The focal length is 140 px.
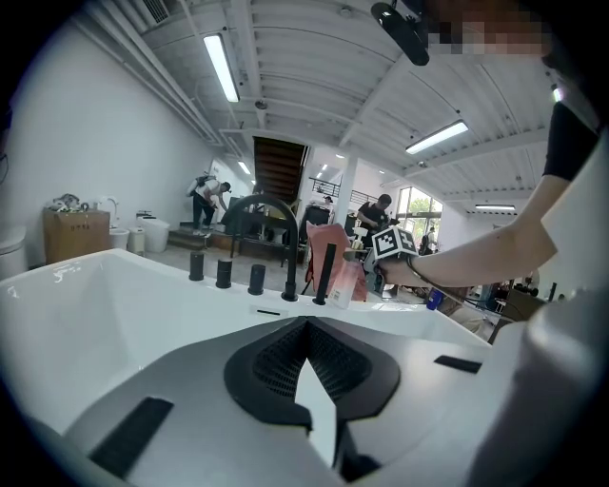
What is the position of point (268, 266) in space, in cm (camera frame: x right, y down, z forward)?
(-62.6, 38.8, 242.9)

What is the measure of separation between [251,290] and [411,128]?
127.47 inches

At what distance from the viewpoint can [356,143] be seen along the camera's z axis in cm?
275.8

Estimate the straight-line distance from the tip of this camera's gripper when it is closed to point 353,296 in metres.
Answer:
1.245

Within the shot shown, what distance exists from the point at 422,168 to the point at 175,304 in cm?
416.1

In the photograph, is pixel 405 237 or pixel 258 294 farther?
pixel 258 294

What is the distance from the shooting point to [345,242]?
103.4 cm

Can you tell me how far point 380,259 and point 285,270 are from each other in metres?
2.220

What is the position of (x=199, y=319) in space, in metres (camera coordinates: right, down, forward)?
(-0.238, 0.169, 0.260)

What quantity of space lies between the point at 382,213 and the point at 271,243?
6.920ft

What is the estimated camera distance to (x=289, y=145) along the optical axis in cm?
309.9

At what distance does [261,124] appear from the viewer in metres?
2.367

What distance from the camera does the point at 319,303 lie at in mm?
433

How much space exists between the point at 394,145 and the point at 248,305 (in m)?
3.641

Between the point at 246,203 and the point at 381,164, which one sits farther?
the point at 381,164

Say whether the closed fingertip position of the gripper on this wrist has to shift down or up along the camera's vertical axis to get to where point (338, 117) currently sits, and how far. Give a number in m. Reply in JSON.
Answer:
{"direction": "up", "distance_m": 2.141}

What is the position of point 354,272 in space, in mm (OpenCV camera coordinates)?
(150, 86, 421)

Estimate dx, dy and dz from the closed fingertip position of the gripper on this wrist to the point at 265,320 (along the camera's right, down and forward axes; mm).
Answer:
(-110, 145, 235)

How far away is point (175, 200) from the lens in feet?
8.122

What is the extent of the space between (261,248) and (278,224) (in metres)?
0.648

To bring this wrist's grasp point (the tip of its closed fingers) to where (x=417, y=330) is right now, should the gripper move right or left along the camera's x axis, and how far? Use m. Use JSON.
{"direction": "right", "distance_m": 0.393}

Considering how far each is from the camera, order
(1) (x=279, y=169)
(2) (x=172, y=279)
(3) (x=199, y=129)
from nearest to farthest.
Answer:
(2) (x=172, y=279), (3) (x=199, y=129), (1) (x=279, y=169)

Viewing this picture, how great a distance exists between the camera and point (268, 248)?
9.437ft

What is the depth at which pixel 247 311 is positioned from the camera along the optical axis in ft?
1.144

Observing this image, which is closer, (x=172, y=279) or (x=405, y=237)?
(x=405, y=237)

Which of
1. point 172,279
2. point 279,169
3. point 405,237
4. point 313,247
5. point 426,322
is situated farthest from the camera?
point 279,169

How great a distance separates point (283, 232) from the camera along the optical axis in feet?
10.033
